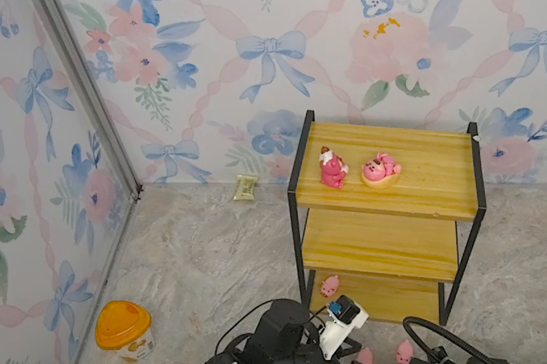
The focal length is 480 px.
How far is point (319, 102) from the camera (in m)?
1.07
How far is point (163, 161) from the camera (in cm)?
120.3
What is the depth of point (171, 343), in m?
0.96
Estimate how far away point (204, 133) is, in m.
1.13
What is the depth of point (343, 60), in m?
0.99
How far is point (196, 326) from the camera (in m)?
0.98
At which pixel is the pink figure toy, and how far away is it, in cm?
(333, 170), 71.7 cm
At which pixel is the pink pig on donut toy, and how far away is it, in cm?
(379, 172), 72.8 cm
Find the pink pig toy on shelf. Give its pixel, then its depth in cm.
(328, 286), 100.2 cm
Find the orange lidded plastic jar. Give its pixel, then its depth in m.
(123, 327), 0.853 m
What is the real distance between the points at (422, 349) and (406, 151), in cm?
32.9
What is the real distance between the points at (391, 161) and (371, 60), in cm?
35.5
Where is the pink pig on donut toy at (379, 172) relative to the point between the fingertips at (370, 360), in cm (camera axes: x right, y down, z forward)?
0.9, -30.3, -5.9
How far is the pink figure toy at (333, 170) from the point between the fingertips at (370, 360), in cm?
31.8
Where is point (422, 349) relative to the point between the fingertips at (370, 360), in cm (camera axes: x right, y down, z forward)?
8.3, -2.3, -1.9
